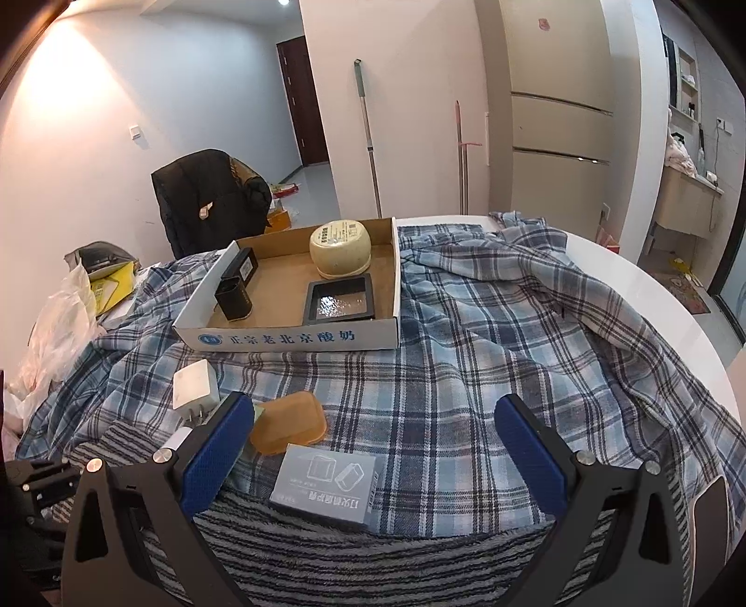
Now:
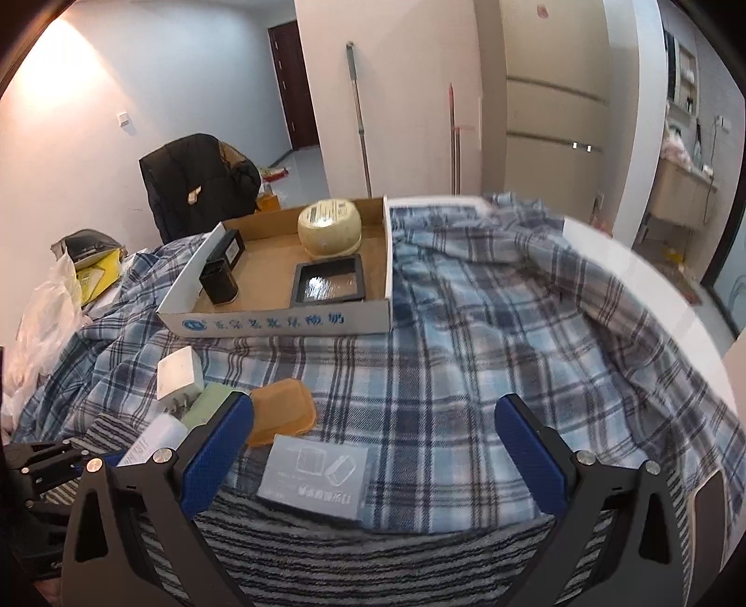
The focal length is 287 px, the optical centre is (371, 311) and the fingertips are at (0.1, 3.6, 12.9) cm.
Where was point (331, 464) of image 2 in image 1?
[341, 472]
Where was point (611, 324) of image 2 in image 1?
[612, 337]
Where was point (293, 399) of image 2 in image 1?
[305, 411]
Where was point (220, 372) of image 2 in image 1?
[235, 385]
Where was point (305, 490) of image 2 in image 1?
[315, 496]
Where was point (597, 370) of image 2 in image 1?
[597, 382]
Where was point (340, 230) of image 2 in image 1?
[350, 251]
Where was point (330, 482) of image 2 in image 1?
[340, 488]
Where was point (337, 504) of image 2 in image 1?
[345, 508]
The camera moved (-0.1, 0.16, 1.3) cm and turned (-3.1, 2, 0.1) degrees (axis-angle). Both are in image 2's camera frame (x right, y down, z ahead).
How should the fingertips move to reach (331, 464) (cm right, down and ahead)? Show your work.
Match in image 1: (341, 472)
Lens distortion: too large to triangulate
Depth ≈ 15.3 cm
Right of the camera ≈ -2.4 cm
Down from the camera ≈ 9.1 cm
Offset = (right, down, depth) − fingertips = (-2.4, 9.1, 15.3) − (0.1, 3.6, 12.9) = (-2.5, 5.5, 2.4) cm
Would the fingertips close on that exact spot? no
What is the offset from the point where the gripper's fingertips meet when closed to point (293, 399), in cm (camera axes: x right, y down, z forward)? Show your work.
Match in image 1: (305, 411)
Lens distortion: small
With the camera's turn undone = (305, 411) rotated by (3.1, -2, -0.1) degrees = (296, 395)
Disparity in y = 395 − 399 = -4 px, too small to triangulate
Depth ≈ 19.4 cm
Right of the camera ≈ -5.7 cm
Down from the camera ≈ 6.3 cm
Offset = (right, down, depth) − fingertips = (-5.7, 6.3, 19.4) − (0.1, 3.6, 12.9) = (-5.8, 2.7, 6.5) cm
Would the fingertips close on that exact spot? no
